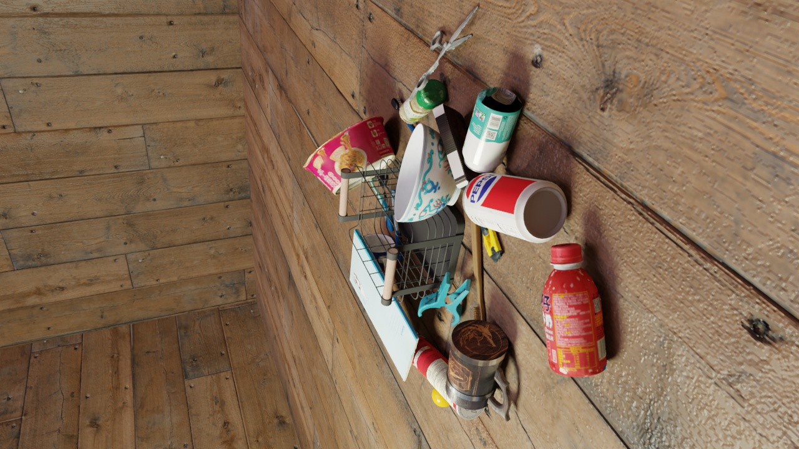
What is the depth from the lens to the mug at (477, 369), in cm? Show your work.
Opposite edges: (472, 319), (472, 418)
Real size across the line of sight ≈ 14.2 cm
Size in pixels = 418 − 319 = 99 px
Focal length ≈ 570 px
Distance = focal length × real size / size in pixels = 570 × 14.2 / 99 = 81.8 cm
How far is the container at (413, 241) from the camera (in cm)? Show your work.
Opposite edges: (398, 160), (398, 297)
Real size across the line of sight ≈ 23.2 cm
Size in pixels = 297 − 160 = 137 px
Distance = focal length × real size / size in pixels = 570 × 23.2 / 137 = 96.5 cm
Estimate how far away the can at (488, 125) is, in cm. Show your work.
Opposite edges: (504, 88), (476, 172)
Real size across the line of sight ≈ 11.1 cm
Size in pixels = √((504 − 476)² + (172 − 88)²) = 89 px
Distance = focal length × real size / size in pixels = 570 × 11.1 / 89 = 71.1 cm
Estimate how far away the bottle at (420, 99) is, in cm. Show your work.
Opposite edges: (400, 118), (445, 85)
Real size across the line of sight ≈ 8.8 cm
Size in pixels = √((445 − 400)² + (118 − 85)²) = 56 px
Distance = focal length × real size / size in pixels = 570 × 8.8 / 56 = 89.6 cm
